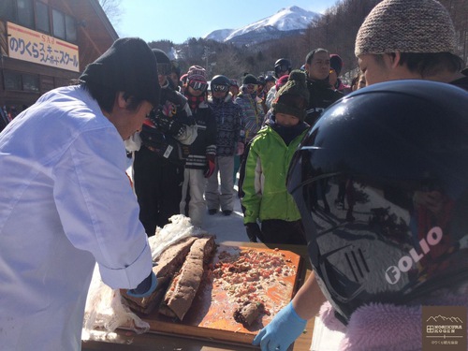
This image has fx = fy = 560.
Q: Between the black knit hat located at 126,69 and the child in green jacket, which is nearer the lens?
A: black knit hat
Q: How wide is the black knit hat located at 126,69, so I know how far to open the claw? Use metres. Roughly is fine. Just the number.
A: 0.2
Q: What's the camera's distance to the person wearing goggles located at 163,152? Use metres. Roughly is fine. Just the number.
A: 3.9
